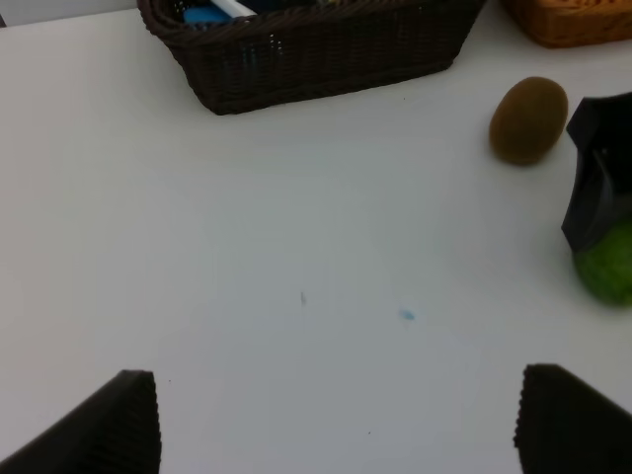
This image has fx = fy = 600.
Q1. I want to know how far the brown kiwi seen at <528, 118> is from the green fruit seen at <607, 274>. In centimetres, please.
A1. 14.3cm

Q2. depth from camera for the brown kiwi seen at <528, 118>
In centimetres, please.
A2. 46.5cm

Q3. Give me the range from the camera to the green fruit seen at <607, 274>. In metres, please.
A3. 0.382m

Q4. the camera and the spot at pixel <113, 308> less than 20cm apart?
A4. no

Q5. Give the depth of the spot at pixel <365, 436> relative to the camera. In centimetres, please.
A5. 35.7cm

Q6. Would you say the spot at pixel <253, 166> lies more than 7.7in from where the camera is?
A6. yes

